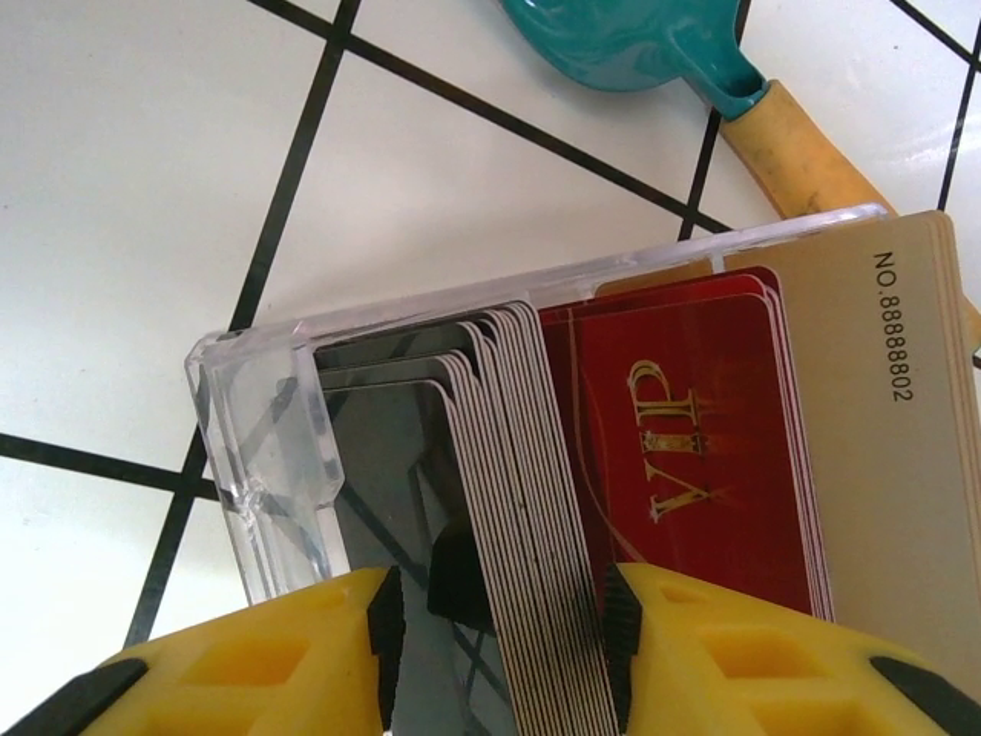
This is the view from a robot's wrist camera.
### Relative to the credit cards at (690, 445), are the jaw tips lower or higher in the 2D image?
Lower.

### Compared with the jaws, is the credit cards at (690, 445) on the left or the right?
Right.

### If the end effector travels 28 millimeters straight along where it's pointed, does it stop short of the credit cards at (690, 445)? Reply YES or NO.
NO.

